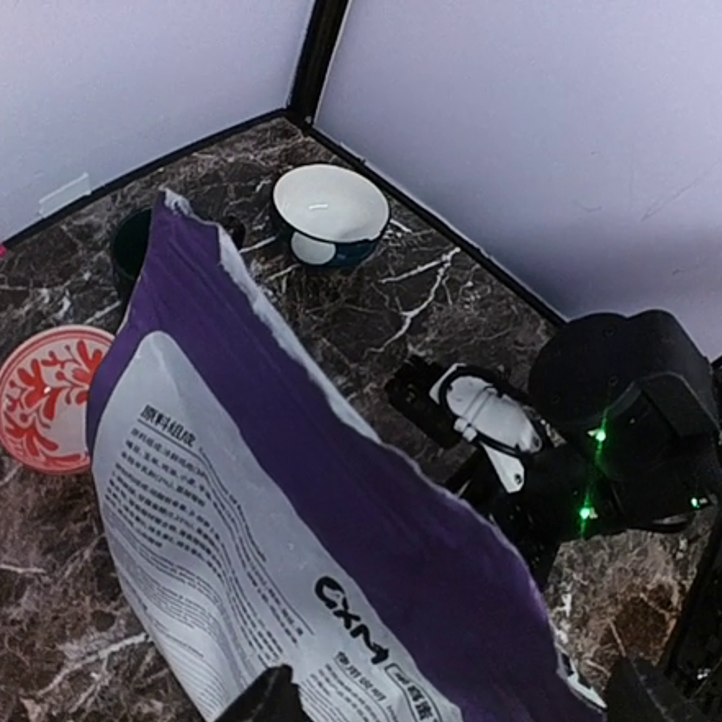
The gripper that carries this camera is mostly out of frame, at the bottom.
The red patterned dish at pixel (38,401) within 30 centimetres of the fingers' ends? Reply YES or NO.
NO.
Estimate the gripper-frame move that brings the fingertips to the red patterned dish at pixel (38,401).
Left 30.5 centimetres / down 5.7 centimetres / forward 24.7 centimetres.
